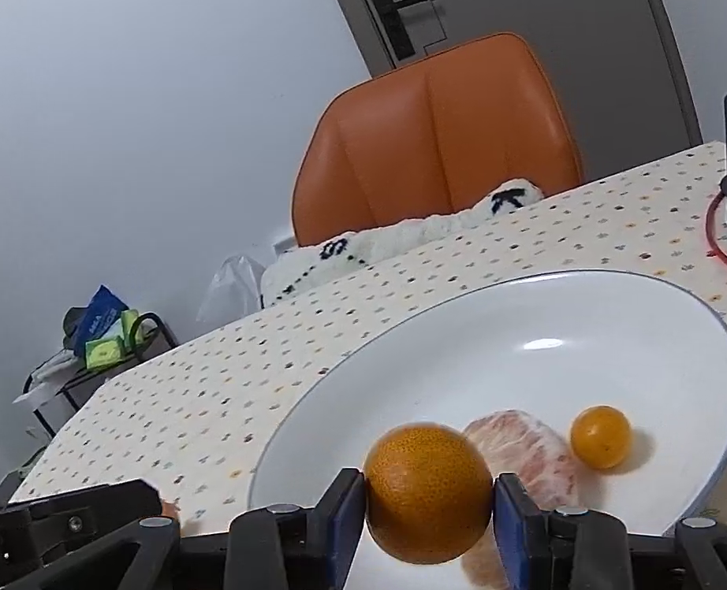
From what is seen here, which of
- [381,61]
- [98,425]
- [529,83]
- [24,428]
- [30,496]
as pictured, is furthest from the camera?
[24,428]

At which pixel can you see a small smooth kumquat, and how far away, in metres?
[600, 438], 0.197 metres

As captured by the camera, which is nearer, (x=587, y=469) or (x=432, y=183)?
(x=587, y=469)

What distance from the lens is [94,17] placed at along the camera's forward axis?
1647mm

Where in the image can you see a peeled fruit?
(525, 461)

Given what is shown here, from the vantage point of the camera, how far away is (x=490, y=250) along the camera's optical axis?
1.567ft

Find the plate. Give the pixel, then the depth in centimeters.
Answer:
[651,327], 23.9 centimeters

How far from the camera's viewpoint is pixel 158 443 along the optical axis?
1.419 feet

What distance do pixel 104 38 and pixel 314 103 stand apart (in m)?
0.759

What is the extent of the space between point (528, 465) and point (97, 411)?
50.9 centimetres

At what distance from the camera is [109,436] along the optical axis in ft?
1.621

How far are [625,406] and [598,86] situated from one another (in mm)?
1623

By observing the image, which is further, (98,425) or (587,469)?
(98,425)

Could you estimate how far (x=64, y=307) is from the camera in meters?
2.085

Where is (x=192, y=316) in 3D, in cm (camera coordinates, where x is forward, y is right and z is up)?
(204.2, -61.3, -6.8)

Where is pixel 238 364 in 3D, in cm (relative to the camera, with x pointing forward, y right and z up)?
(50.2, -10.9, -5.9)

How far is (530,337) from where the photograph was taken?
0.293 meters

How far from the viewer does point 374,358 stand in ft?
1.035

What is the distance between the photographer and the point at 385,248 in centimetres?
81.8

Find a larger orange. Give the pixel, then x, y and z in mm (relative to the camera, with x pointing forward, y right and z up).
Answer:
[429,493], at (125, 14, -44)

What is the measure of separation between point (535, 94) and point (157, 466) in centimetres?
59.7
